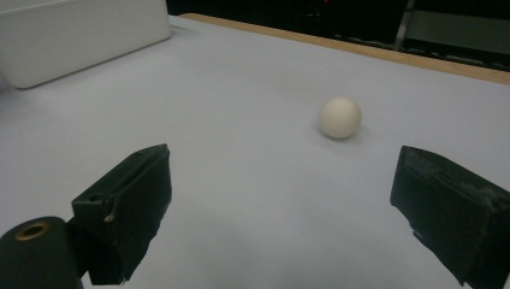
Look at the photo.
Input: Do you know how wide the cream-white ball located at <341, 111> is? (Unit: metres) Roughly is fine. Tell me briefly.
Output: 0.04 metres or so.
